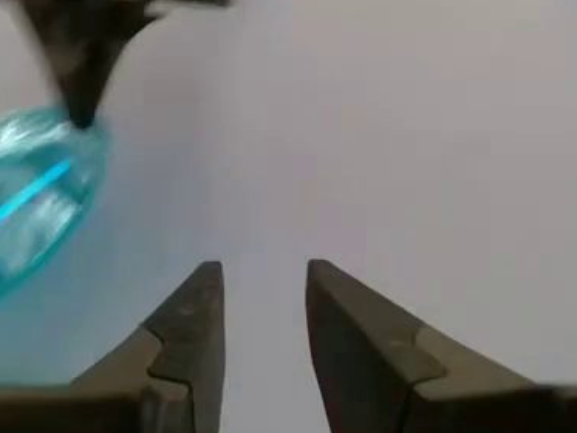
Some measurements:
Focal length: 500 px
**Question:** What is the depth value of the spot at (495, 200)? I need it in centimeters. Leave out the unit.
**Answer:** 36

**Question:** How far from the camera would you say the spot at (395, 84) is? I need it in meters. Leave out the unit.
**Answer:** 0.41

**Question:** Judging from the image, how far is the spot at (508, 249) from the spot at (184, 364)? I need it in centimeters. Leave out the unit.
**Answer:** 31

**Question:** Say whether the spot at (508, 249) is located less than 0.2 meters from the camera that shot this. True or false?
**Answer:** false

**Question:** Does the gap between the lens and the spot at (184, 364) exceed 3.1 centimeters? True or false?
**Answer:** true

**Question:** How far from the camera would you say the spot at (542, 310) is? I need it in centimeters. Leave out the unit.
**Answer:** 31

